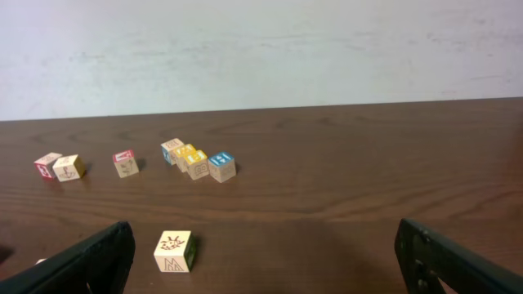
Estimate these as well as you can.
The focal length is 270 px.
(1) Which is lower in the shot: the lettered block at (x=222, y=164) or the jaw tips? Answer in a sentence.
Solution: The jaw tips are lower in the shot.
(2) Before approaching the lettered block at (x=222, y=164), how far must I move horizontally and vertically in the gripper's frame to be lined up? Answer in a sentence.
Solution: Shift 0.054 metres left and 0.111 metres down.
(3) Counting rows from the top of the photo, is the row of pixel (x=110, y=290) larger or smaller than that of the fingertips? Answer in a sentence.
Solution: The row number is larger for pixel (x=110, y=290).
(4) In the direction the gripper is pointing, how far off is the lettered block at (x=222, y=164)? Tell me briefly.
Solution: Approx. 0.262 metres.
